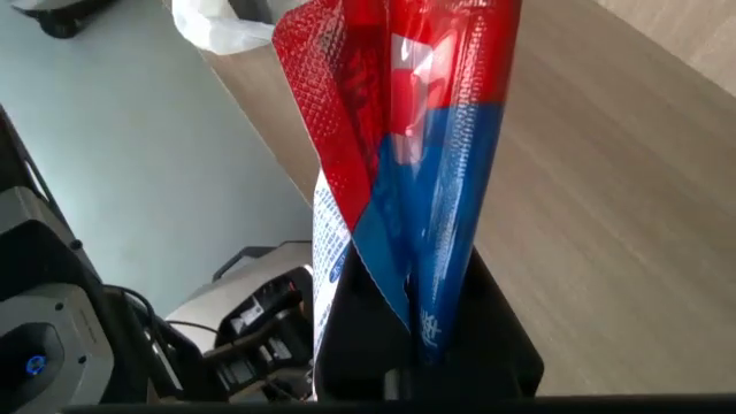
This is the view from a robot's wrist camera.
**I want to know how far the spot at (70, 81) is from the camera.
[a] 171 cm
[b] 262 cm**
a

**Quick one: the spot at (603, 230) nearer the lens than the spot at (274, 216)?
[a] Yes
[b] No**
a

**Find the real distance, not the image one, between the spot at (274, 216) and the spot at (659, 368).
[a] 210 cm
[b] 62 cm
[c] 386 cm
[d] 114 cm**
d

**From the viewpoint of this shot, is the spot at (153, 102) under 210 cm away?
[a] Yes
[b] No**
a

